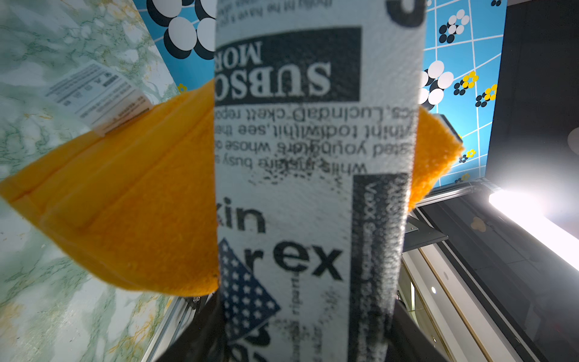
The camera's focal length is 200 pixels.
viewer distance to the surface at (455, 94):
0.614 m.
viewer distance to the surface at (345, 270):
0.056 m.
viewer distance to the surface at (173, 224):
0.082 m.
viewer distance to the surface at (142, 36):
0.485 m.
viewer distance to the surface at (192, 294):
0.086 m.
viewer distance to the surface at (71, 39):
0.332 m.
